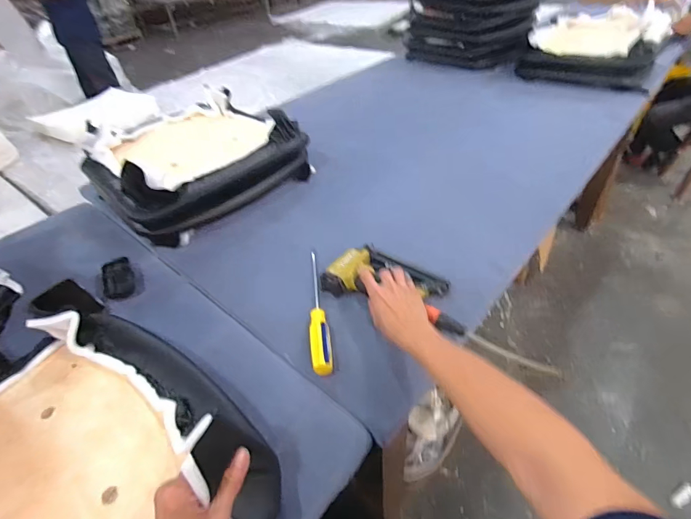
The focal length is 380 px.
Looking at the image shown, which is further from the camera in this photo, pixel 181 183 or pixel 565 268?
pixel 565 268

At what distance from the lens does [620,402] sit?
1307mm

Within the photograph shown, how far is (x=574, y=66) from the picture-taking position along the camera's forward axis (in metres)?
1.411

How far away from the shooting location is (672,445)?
1.204 meters

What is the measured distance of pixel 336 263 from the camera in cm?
70.5

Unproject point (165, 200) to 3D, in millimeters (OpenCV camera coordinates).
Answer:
(-378, -124, 796)

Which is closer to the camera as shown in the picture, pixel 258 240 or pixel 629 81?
pixel 258 240

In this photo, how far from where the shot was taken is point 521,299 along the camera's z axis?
1767 millimetres

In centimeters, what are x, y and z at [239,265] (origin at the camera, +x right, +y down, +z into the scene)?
(-23.2, 1.4, 82.9)

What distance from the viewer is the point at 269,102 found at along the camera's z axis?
2.104 metres

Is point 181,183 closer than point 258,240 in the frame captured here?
Yes

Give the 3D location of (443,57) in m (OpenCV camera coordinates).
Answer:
(0.446, -0.921, 1.727)

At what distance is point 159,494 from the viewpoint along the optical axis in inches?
14.45

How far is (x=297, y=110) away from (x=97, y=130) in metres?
0.666

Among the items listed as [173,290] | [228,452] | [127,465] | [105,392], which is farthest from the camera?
[173,290]

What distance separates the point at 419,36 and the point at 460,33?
20.6cm

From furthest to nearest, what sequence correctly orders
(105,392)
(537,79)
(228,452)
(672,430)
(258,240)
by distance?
(537,79) → (672,430) → (258,240) → (105,392) → (228,452)

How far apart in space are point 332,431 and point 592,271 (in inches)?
74.84

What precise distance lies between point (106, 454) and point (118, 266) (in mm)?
429

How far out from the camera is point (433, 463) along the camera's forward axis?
45.98 inches

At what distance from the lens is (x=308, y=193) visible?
996 millimetres

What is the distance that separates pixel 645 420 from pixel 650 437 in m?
0.054

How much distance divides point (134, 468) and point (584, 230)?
2234 mm
